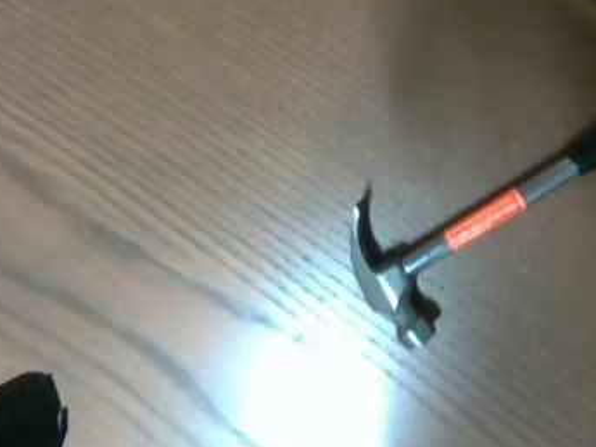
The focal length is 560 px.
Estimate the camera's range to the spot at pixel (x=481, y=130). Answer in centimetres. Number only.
23.7

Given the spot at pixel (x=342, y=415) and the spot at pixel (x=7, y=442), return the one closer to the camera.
spot at pixel (x=7, y=442)

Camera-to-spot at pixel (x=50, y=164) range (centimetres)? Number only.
29.2

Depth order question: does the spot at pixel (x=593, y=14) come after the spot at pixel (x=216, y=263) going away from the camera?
no

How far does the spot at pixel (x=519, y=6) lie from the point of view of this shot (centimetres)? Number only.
22.7

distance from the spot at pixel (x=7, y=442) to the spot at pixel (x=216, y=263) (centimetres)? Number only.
19.1

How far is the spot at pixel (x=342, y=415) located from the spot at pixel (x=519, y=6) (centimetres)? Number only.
20.1

